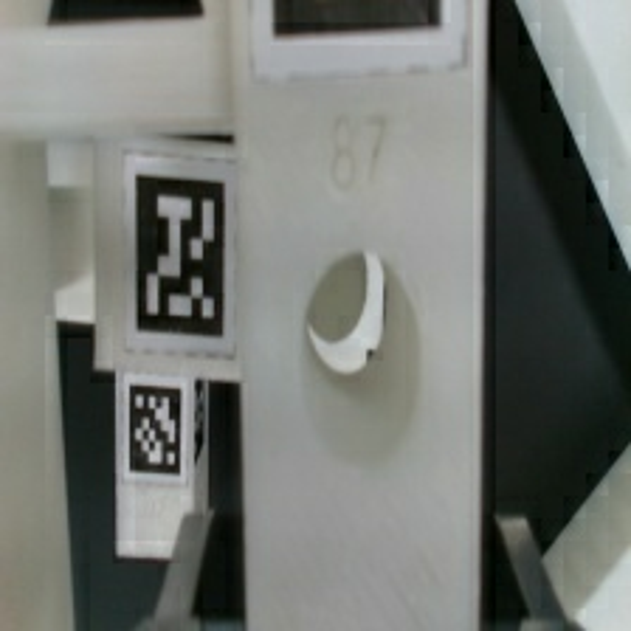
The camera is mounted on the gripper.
The image puts pixel column 578, row 325 at a depth of 0.19 metres.
The segment joining pixel column 511, row 404 and pixel column 500, row 246 has a length of 0.04 metres.
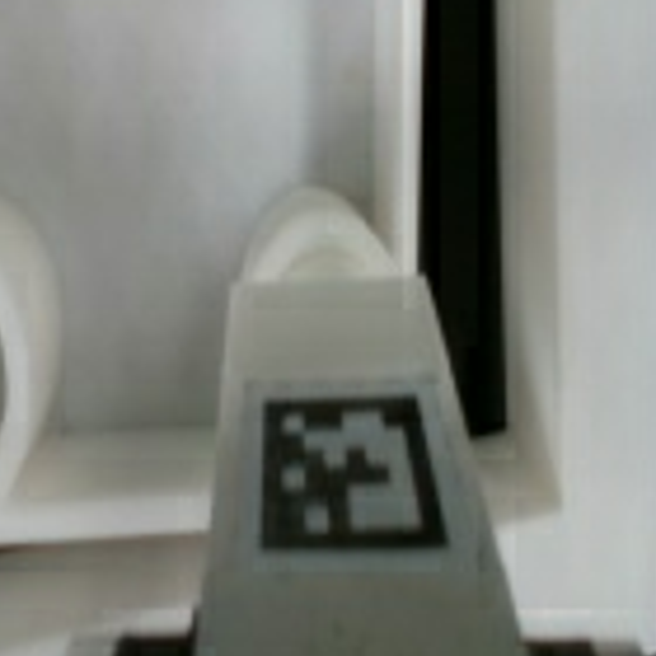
The image puts pixel column 653, row 138 at a depth of 0.14 metres.
The segment joining pixel column 30, row 288 and pixel column 180, row 269 has a length of 0.03 metres.
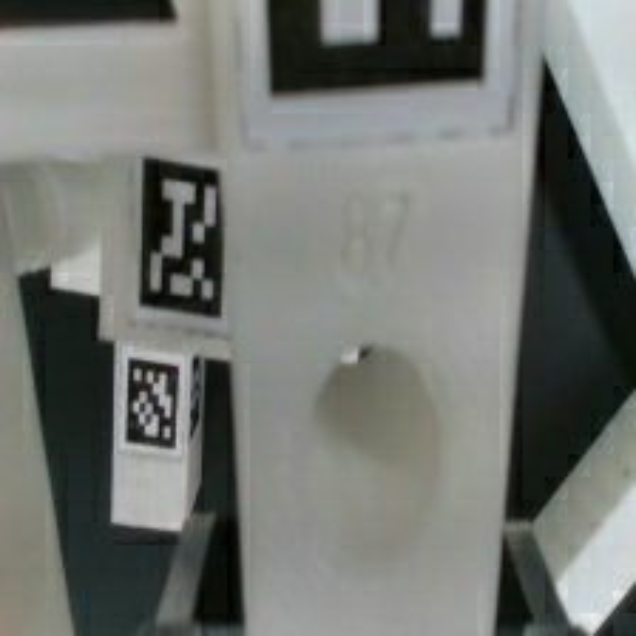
The image puts pixel column 606, row 586 at a depth of 0.19 metres.
The segment joining pixel column 117, row 222 and pixel column 151, row 265 has a length of 0.01 metres.
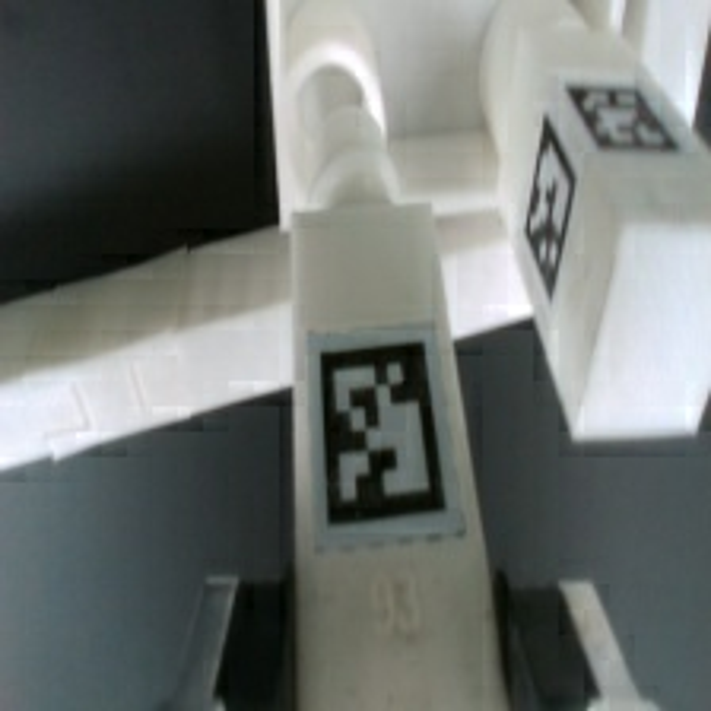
The image puts pixel column 65, row 620 at a depth of 0.26 metres.
The segment joining pixel column 690, row 303 and pixel column 52, row 230 has a length of 0.20 metres.
